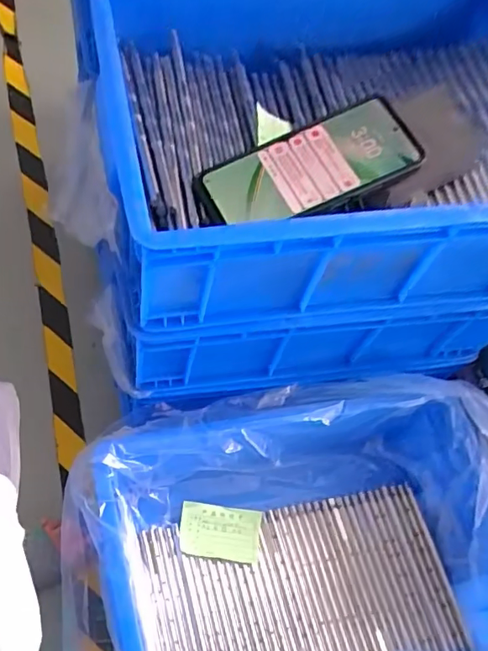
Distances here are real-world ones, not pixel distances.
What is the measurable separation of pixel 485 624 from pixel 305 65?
1.955 feet

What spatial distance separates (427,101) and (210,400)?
11.75 inches

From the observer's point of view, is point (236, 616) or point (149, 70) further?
point (149, 70)

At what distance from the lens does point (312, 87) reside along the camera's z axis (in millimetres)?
629

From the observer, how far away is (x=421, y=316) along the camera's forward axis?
0.55 m

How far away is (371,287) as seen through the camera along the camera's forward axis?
0.50 m

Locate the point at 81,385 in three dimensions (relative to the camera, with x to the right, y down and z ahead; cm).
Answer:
(-26.2, 10.4, 78.6)

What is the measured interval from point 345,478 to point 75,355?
434 millimetres

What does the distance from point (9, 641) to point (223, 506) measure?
0.43 meters

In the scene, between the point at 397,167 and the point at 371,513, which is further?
the point at 371,513

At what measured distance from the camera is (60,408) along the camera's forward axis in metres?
0.74

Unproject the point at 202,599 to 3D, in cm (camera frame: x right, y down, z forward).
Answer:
(-4.2, 31.1, 50.5)

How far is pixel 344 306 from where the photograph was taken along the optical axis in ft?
1.65

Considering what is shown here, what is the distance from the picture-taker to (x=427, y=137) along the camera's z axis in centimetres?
48.9

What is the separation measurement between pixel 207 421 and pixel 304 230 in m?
0.22

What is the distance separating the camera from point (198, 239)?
393mm

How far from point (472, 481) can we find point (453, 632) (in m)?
0.18

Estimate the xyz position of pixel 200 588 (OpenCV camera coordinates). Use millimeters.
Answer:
(-44, 301, 512)

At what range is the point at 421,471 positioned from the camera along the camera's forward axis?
0.61 meters

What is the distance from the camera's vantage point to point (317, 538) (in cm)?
57.4

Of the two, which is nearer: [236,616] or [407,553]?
[236,616]
